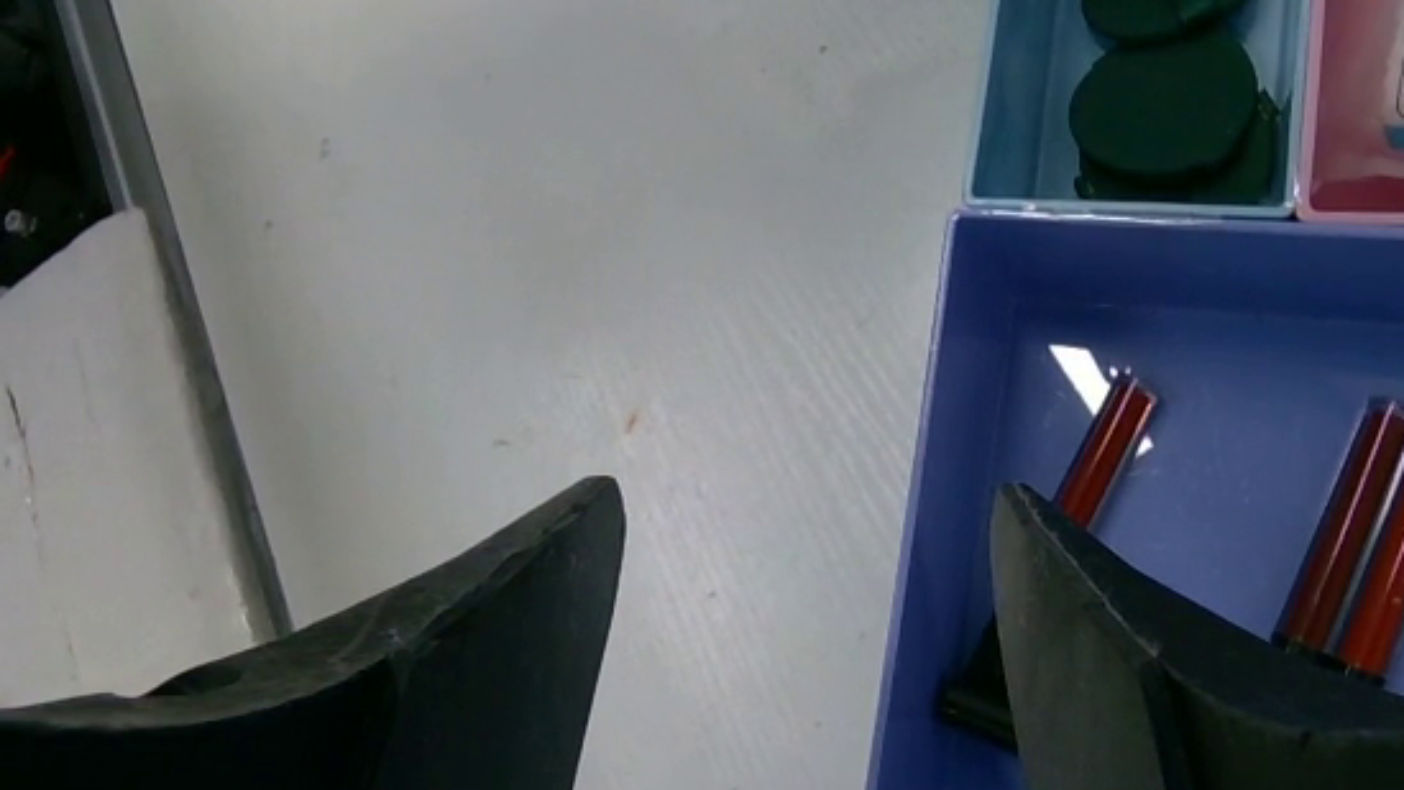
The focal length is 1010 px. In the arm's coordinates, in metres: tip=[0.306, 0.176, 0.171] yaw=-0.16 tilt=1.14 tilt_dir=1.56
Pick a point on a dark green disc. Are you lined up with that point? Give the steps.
Dark green disc: at (1157, 113)
Where the gripper would land if lowered vertically: (944, 551)
Error right in the picture ≈ 0.057 m
Error up in the picture ≈ 0.123 m
Picture right, in the arm's axes = (cos(yaw), sin(yaw)) = (cos(-0.16), sin(-0.16)) = (0.987, -0.159)
Picture up, in the arm's axes = (-sin(yaw), cos(yaw)) = (0.159, 0.987)
Move = error right * picture right + error up * picture up = 0.057 * (0.987, -0.159) + 0.123 * (0.159, 0.987) = (0.076, 0.112) m
Goal = tip + move = (0.306, 0.176) + (0.076, 0.112) = (0.382, 0.288) m
Length of the move = sqrt(0.076^2 + 0.112^2) = 0.135 m
Lined up (within 0.02 m)? 0.135 >= 0.02, so no
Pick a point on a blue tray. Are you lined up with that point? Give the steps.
Blue tray: at (1264, 331)
Where the gripper would land if lowered vertically: (944, 551)
Error right in the picture ≈ 0.080 m
Error up in the picture ≈ 0.062 m
Picture right, in the arm's axes = (cos(yaw), sin(yaw)) = (cos(-0.16), sin(-0.16)) = (0.987, -0.159)
Picture up, in the arm's axes = (-sin(yaw), cos(yaw)) = (0.159, 0.987)
Move = error right * picture right + error up * picture up = 0.080 * (0.987, -0.159) + 0.062 * (0.159, 0.987) = (0.089, 0.048) m
Goal = tip + move = (0.306, 0.176) + (0.089, 0.048) = (0.395, 0.224) m
Length of the move = sqrt(0.089^2 + 0.048^2) = 0.101 m
Lined up (within 0.02 m)? 0.101 >= 0.02, so no
